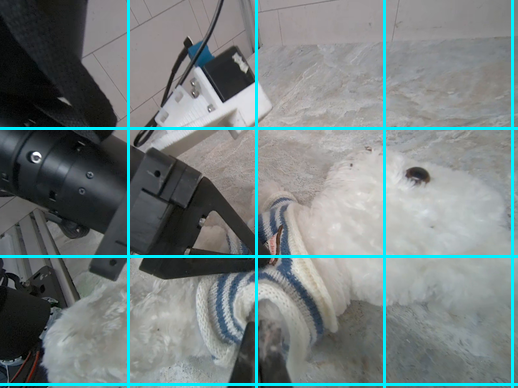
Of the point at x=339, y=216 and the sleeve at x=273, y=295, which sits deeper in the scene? point at x=339, y=216
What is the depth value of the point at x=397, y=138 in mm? 313
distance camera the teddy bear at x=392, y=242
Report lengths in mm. 144
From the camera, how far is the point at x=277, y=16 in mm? 651
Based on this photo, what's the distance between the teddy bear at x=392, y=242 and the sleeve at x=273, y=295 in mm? 85
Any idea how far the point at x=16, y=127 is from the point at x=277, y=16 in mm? 717
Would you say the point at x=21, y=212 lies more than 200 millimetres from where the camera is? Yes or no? Yes
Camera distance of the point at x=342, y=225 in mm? 158
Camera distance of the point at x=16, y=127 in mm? 107
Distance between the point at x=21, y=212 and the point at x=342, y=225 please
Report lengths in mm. 631
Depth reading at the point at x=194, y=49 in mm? 156
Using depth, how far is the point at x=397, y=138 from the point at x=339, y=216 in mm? 219
